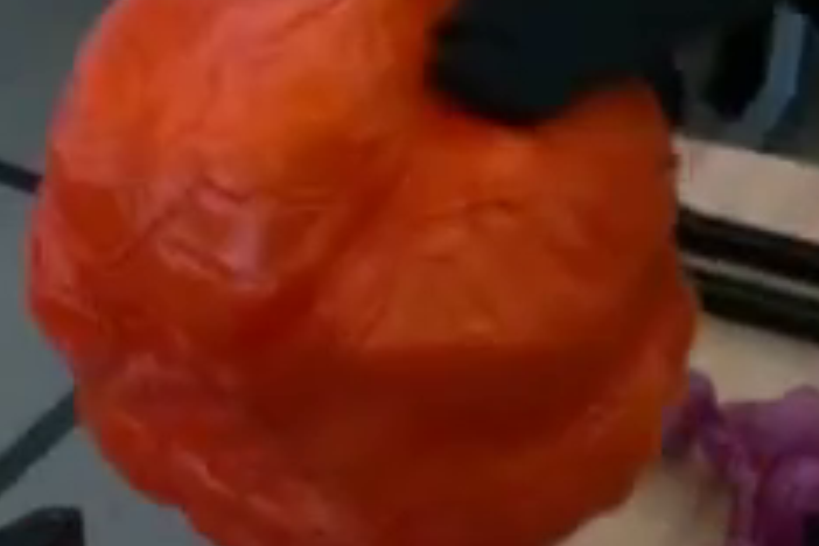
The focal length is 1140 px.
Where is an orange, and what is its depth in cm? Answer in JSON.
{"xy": [355, 260], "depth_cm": 10.5}
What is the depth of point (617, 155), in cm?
10.7
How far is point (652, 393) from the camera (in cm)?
12.1
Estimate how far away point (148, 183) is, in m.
0.11
